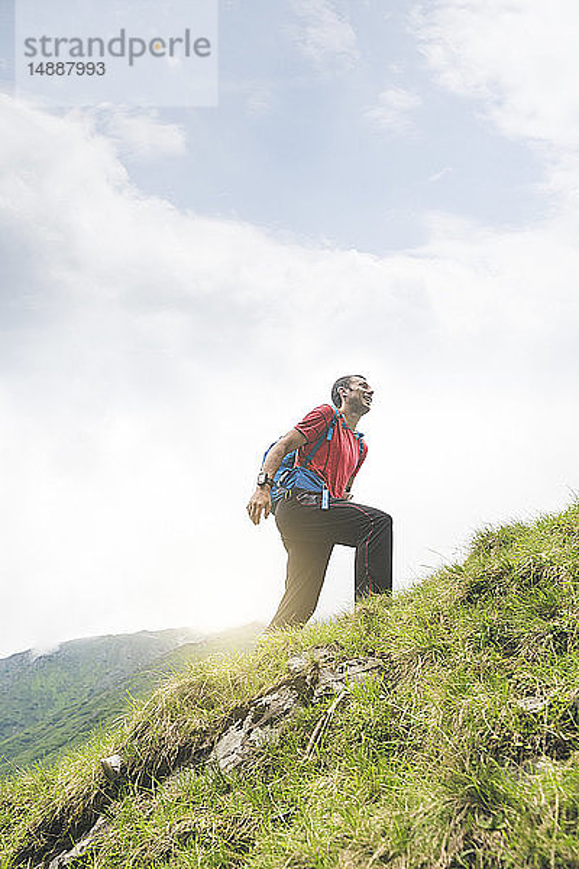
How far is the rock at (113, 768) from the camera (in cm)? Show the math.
Opposite edges: (108, 756), (116, 781)
Real size ≈ 21.4 cm
Apparent size = √((116 - 108)² + (781 - 756)²) = 26 px
Focal length ≈ 610 px
Distance = focal length × real size / apparent size = 610 × 21.4 / 26 = 502.1 cm
